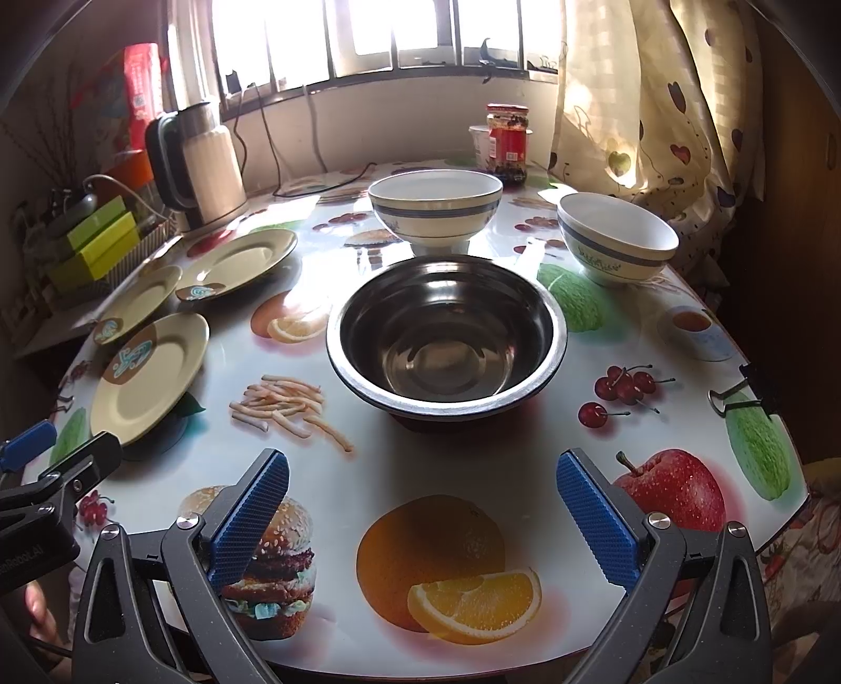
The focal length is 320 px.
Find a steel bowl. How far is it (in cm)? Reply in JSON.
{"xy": [439, 338], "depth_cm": 20.6}
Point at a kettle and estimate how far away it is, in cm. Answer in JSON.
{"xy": [197, 174], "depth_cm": 36.8}
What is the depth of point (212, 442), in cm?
16.6
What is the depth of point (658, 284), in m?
0.24
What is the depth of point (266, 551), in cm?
12.1
